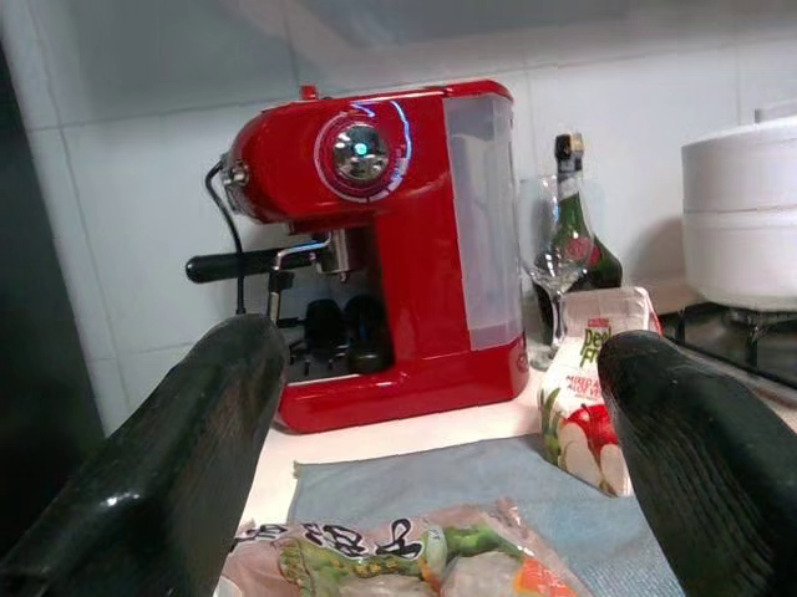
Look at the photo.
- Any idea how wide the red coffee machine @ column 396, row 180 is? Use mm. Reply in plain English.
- The width of the red coffee machine @ column 396, row 180 is 220 millimeters.
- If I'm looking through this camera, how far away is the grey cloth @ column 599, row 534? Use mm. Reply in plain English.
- The photo places the grey cloth @ column 599, row 534 at a depth of 256 millimeters.
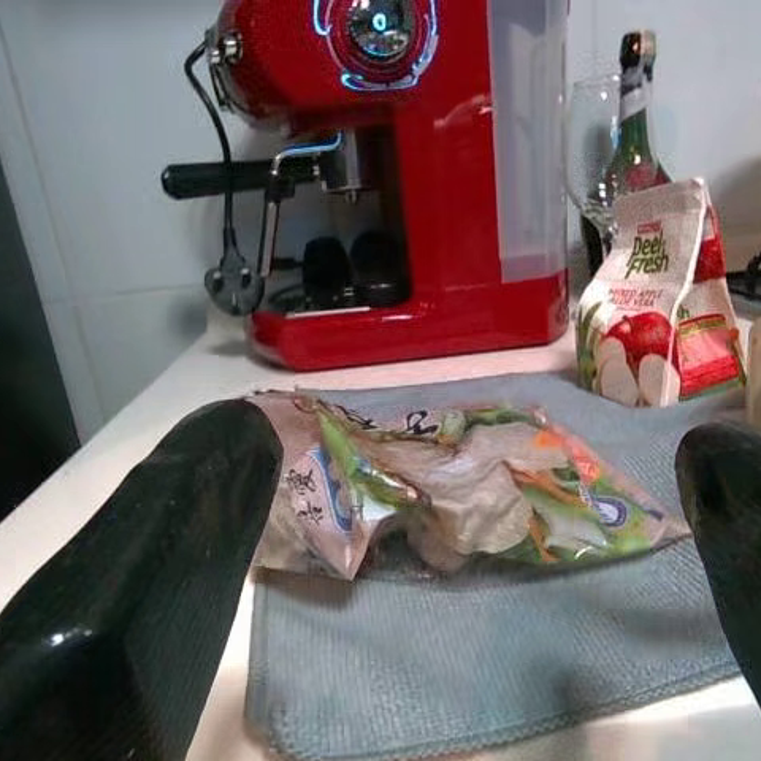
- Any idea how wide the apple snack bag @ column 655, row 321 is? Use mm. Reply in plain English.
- The width of the apple snack bag @ column 655, row 321 is 79 millimeters.
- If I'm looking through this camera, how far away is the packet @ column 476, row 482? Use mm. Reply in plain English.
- The photo places the packet @ column 476, row 482 at a depth of 204 millimeters.
